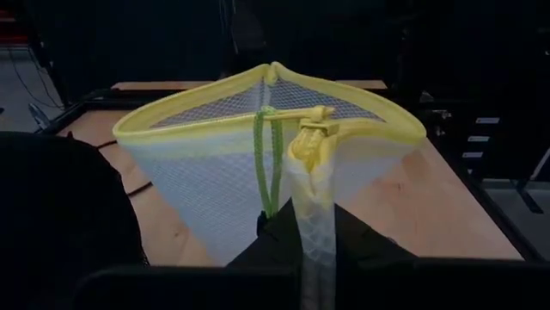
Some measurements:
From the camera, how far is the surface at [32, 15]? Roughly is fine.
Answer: 47 inches
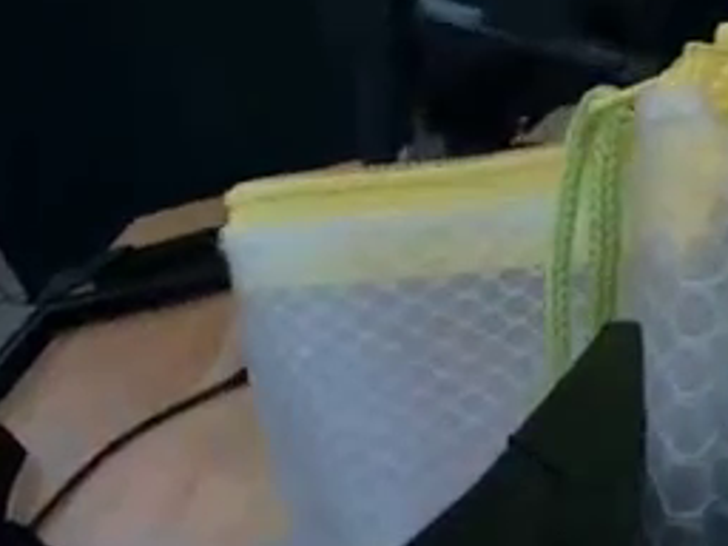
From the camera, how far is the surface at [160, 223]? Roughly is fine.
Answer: 35 inches
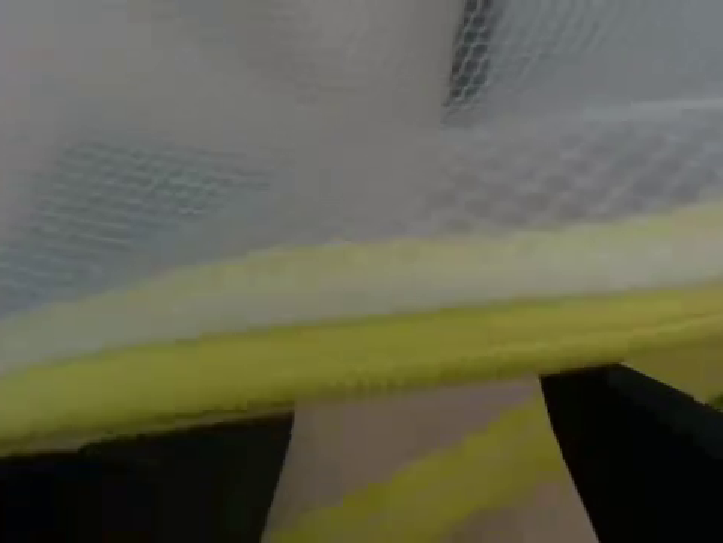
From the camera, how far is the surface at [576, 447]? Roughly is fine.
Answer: 3 inches
